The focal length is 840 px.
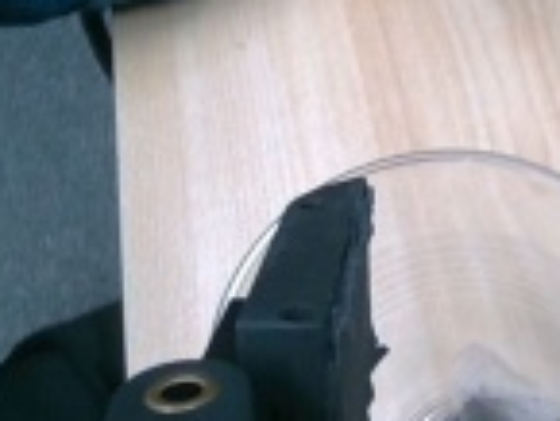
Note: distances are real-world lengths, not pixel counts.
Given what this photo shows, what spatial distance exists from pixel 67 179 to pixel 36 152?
0.247 ft

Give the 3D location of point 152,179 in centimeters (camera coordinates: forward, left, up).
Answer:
(27.2, 3.8, 1.0)

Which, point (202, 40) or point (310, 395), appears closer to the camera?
point (310, 395)

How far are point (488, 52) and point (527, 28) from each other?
0.01 m

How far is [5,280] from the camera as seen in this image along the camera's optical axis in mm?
1117

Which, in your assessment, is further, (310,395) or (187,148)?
(187,148)

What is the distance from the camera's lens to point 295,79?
0.28 meters

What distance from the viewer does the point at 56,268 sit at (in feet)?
3.62

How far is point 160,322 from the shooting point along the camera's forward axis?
9.68 inches

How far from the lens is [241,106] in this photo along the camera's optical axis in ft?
0.91

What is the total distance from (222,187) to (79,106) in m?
1.02

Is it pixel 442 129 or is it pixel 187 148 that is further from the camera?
pixel 187 148

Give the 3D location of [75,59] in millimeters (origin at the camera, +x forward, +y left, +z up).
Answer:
(1288, 289, 221)

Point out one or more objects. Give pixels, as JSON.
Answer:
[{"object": "clear plastic cup", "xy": [449, 303]}]

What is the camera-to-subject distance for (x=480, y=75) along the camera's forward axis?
0.846 feet

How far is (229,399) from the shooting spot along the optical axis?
0.07 metres

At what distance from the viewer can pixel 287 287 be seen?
8.2cm

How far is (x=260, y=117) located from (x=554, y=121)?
3.64 inches
